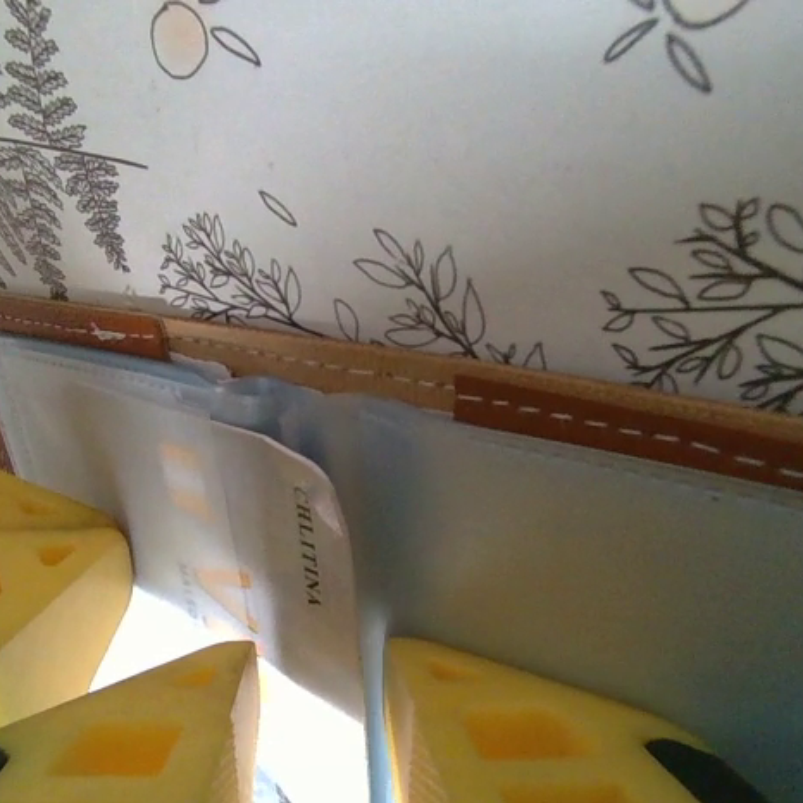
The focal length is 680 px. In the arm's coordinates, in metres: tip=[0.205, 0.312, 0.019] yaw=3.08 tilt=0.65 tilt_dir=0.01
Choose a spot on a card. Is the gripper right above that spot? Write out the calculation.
Card: pixel (257, 517)
Spot straight below the gripper: (330, 659)
Error right in the image ≈ -0.011 m
Error up in the image ≈ 0.020 m
Image right, in the arm's axes = (cos(yaw), sin(yaw)) = (cos(3.08), sin(3.08)) = (-0.998, 0.062)
Image up, in the arm's axes = (-sin(yaw), cos(yaw)) = (-0.062, -0.998)
Move = error right × image right + error up × image up = -0.011 × (-0.998, 0.062) + 0.020 × (-0.062, -0.998) = (0.010, -0.021) m
Target = tip + move = (0.205, 0.312) + (0.010, -0.021) = (0.215, 0.291) m
Length of the move = √(0.010² + (-0.021)²) = 0.023 m
Lined up (within 0.02 m)? 0.023 ≥ 0.02, so no
